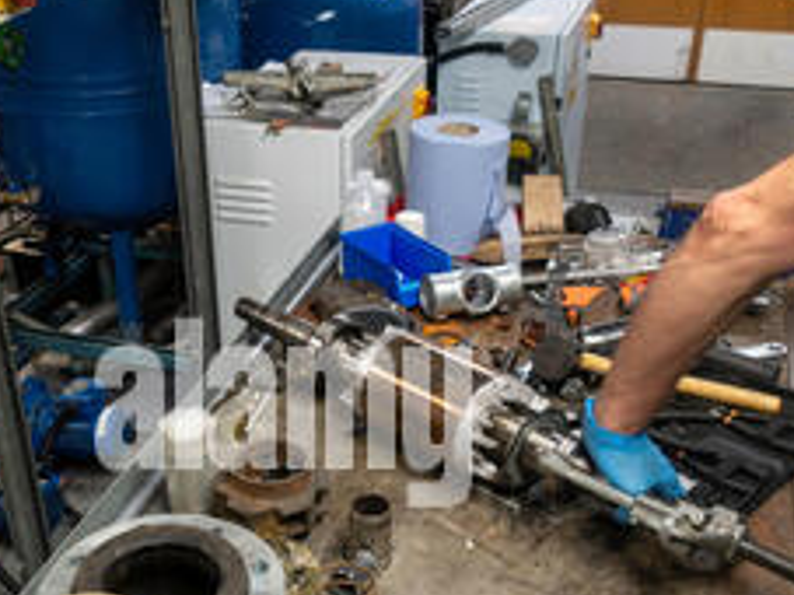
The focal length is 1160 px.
farther from lens, the yellow handled tool at pixel (697, 386) or the spot at pixel (337, 99) ... the spot at pixel (337, 99)
the metal tool shaft at pixel (652, 512) camera depth ... 1.21 m
estimated 3D distance, the yellow handled tool at pixel (697, 386) to the metal tool shaft at pixel (652, 512) ... 0.34 m
the spot at pixel (253, 498) distance from lens ... 1.32 m
the spot at pixel (337, 99)–the spot at pixel (253, 498) distance ... 1.03 m
